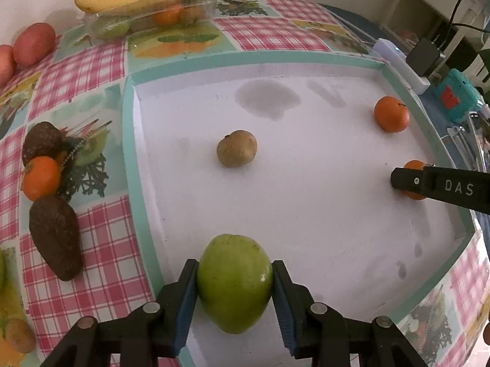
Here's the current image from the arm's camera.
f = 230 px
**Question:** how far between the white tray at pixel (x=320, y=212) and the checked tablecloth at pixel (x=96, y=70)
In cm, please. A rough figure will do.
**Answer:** 26 cm.

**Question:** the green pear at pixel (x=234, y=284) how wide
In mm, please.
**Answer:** 35 mm.

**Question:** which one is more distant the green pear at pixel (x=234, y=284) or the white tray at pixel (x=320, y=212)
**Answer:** The white tray.

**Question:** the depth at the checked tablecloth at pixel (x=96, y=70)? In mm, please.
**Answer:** 177 mm.

